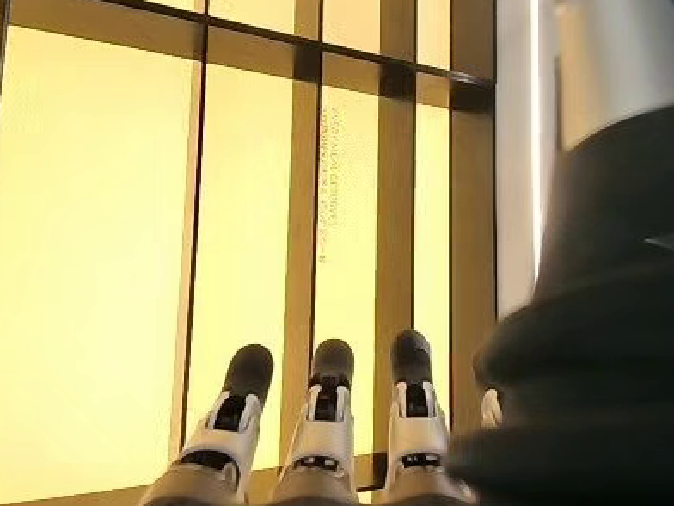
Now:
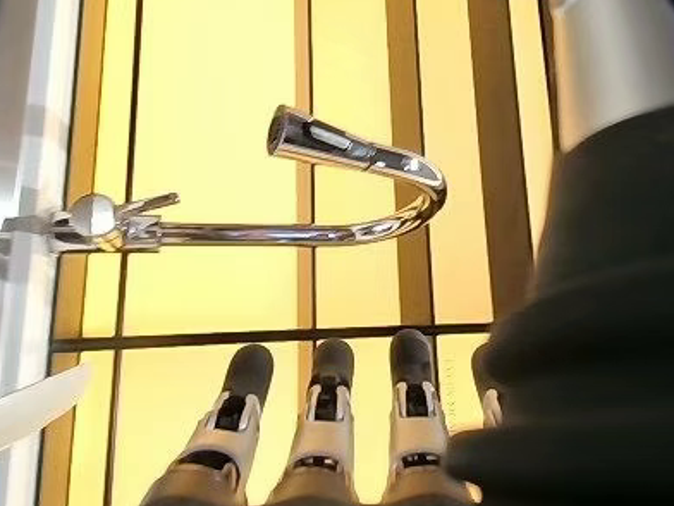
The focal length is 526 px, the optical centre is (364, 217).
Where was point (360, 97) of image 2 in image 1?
out of view
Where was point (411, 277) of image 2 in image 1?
[305, 21]
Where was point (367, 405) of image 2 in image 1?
[253, 119]
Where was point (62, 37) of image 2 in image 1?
out of view
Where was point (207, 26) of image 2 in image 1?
out of view
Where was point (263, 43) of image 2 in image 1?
out of view
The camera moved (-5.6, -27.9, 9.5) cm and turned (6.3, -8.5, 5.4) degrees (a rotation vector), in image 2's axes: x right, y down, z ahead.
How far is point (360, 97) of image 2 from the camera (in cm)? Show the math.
Match in image 1: out of view, so can't triangulate
Depth by eye ≈ 74.3 cm
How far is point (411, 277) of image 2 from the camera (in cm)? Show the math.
Match in image 1: (305, 21)
Lens distortion: small
With the camera's turn undone = (305, 21) rotated by (-6.3, 8.5, -5.4) degrees = (369, 88)
Shift in y = 88 - 277 = -189 px
Pixels from centre = 88 - 217 = -129 px
Depth = (focal length · move down - pixels from centre · move ahead) / shift = (526 · (-27.9) - (-129) · 9.5) / (-189) = (-14675.4 - (-1225.5)) / (-189) = -13449.9 / (-189) = 71.2 cm
